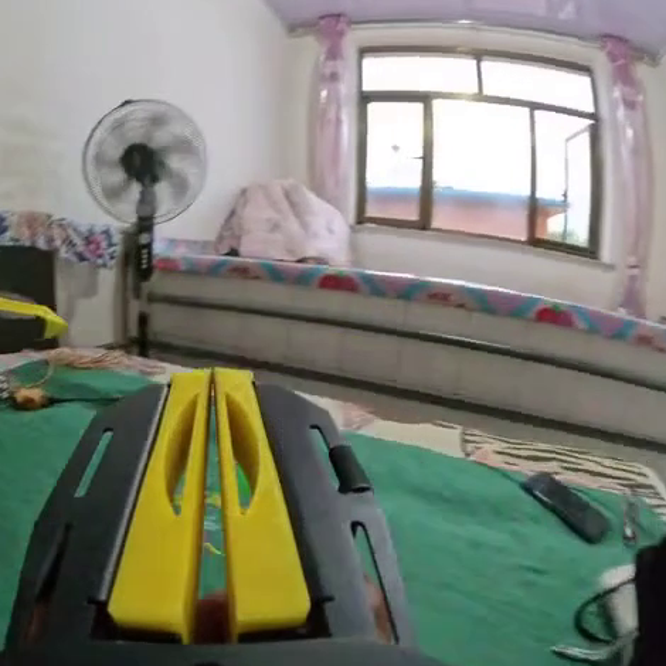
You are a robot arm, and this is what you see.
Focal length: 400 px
Query: Where along the depth axis is pixel [180, 245], counting from the camera?
Result: Its depth is about 2.44 m.
Query: I want the one farther from the camera, pixel [89, 381] or pixel [421, 472].
Result: Looks like pixel [89, 381].
Query: Quick one: pixel [2, 155] or pixel [265, 566], which is farther out from the camera?
Result: Pixel [2, 155] lies farther out.
